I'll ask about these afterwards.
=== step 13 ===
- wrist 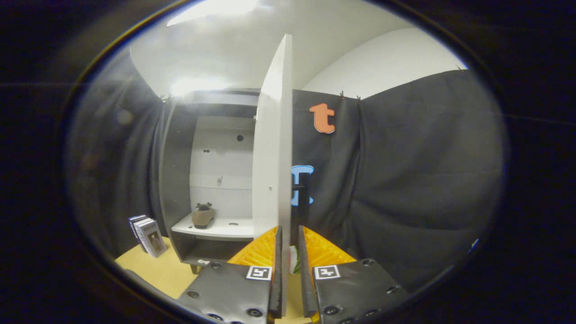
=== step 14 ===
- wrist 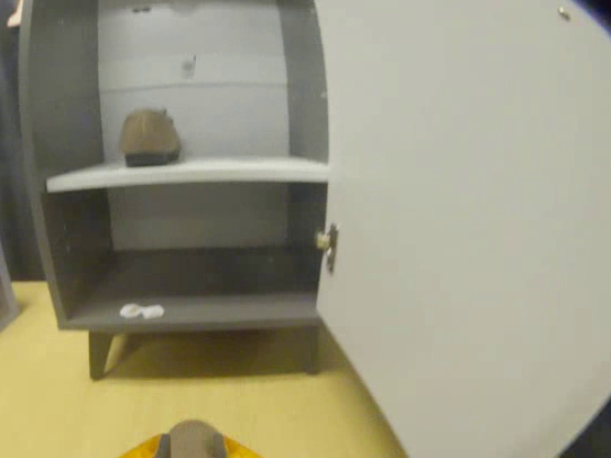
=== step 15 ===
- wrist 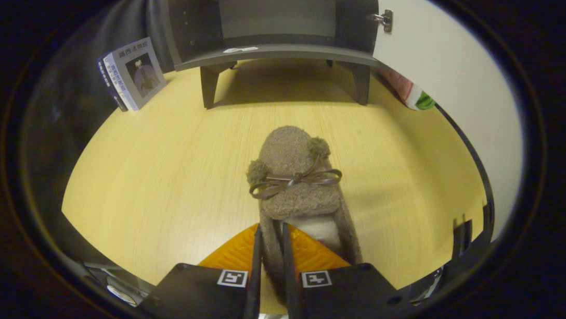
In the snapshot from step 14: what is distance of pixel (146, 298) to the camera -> 445 millimeters
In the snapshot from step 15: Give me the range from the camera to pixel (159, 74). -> 379 millimeters
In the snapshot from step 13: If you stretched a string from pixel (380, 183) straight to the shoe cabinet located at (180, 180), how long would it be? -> 1074 millimeters
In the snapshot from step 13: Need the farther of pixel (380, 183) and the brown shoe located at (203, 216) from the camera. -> pixel (380, 183)
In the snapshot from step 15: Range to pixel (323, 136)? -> 268 millimeters
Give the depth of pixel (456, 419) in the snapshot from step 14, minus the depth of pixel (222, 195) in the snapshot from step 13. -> -485 millimeters
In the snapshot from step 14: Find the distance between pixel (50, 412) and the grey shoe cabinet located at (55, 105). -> 460 millimeters
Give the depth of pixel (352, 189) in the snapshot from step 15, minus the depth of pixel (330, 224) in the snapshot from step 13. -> -747 millimeters
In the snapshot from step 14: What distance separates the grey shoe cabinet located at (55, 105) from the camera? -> 338 millimeters
